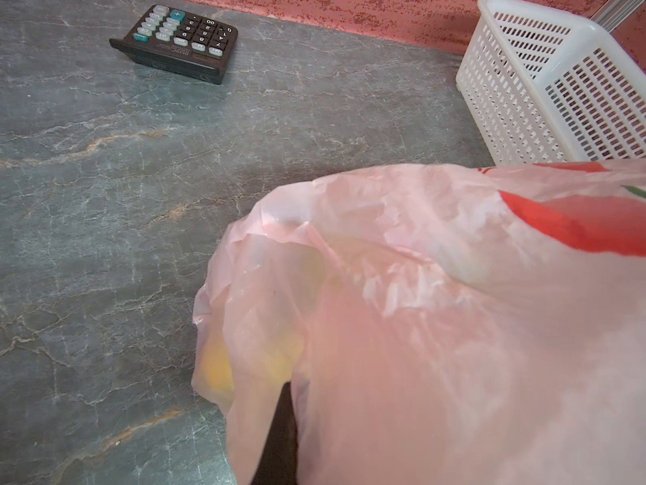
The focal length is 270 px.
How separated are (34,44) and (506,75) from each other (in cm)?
60.0

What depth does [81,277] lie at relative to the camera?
8.59 inches

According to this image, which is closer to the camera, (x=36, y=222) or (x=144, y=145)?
(x=36, y=222)

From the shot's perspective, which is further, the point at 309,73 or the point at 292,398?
the point at 309,73

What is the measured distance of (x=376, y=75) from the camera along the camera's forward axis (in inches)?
18.00

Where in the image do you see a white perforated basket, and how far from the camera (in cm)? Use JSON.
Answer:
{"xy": [567, 84], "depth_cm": 53.2}

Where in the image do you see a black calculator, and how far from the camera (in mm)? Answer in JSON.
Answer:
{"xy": [177, 39], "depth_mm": 324}

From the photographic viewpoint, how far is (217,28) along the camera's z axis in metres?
0.372

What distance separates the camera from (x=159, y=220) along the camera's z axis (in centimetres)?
25.8

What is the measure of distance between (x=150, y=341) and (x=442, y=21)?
66.5 centimetres

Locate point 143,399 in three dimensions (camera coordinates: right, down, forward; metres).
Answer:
(-0.141, 0.115, 0.201)

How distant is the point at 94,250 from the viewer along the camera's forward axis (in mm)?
229

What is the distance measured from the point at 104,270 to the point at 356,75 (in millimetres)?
428

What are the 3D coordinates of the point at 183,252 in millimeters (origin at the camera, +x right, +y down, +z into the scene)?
(-136, 9, 253)

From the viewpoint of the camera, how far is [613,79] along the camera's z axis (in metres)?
0.485

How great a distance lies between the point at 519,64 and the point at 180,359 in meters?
0.497

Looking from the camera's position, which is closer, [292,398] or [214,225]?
[292,398]

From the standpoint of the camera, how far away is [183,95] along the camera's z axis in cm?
32.5

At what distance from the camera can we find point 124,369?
0.671 feet
